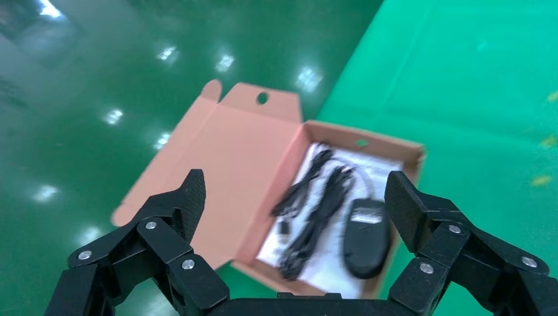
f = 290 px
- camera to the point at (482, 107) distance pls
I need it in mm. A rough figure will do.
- roughly 401mm
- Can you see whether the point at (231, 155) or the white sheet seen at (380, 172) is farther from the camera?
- the point at (231, 155)
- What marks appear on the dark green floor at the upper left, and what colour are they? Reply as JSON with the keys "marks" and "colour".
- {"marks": "bright light reflections", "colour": "white"}
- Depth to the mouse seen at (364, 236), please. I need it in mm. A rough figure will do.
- roughly 358mm
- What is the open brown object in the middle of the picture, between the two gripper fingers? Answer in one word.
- Box
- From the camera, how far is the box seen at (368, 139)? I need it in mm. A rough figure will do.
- roughly 402mm
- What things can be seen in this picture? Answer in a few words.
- Open cardboard box, black cables, black device, white sheet, green surfaces, gripper
